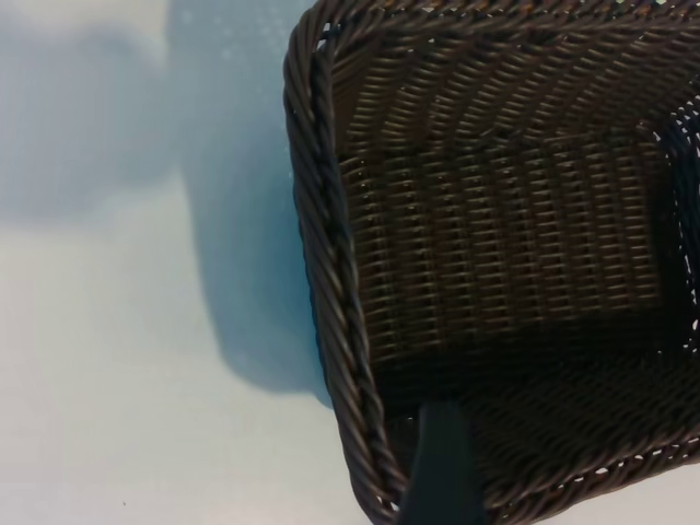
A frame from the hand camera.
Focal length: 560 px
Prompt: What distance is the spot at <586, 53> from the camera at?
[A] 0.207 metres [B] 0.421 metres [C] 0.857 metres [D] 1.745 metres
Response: A

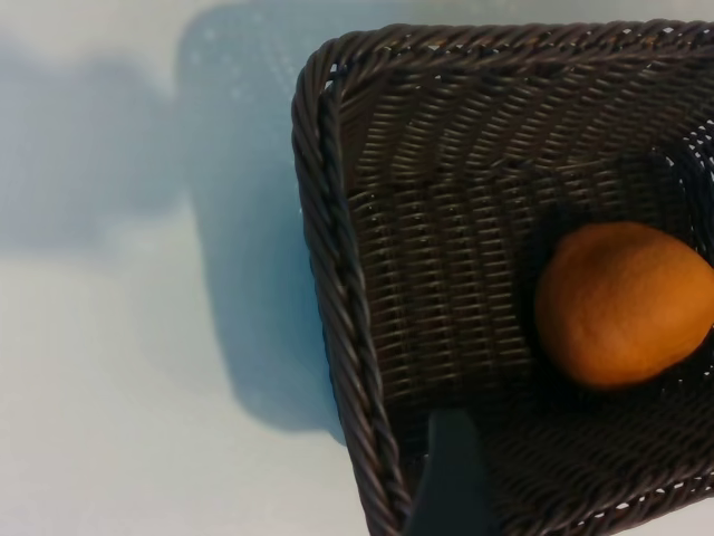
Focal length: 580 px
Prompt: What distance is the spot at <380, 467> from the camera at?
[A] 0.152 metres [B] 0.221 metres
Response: A

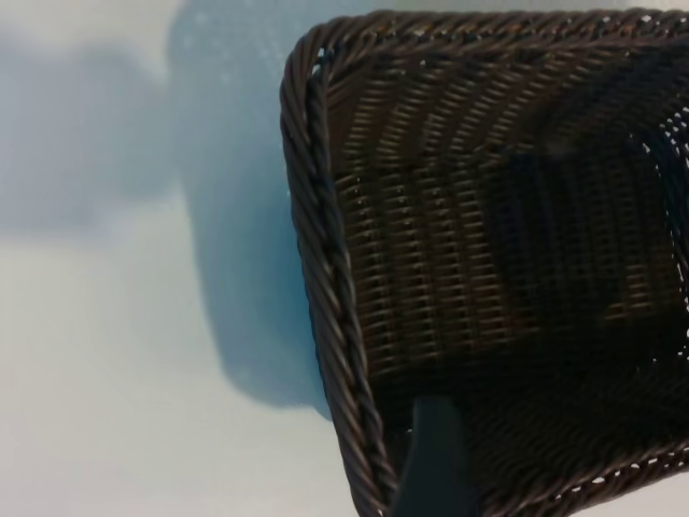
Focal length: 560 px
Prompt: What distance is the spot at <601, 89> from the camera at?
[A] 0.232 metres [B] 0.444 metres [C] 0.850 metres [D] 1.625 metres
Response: A

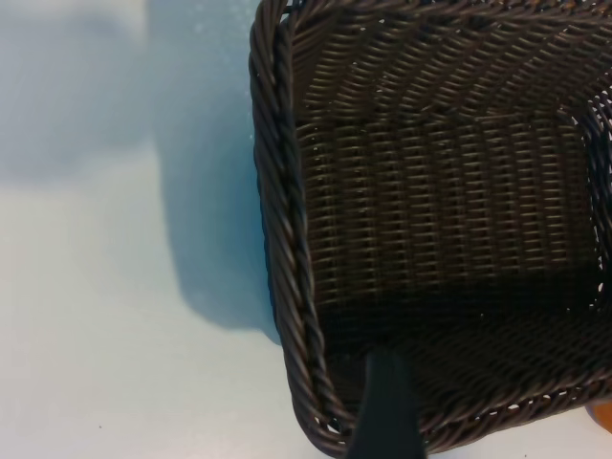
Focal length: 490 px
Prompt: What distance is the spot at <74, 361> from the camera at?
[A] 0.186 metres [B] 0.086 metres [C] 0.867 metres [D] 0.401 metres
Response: A

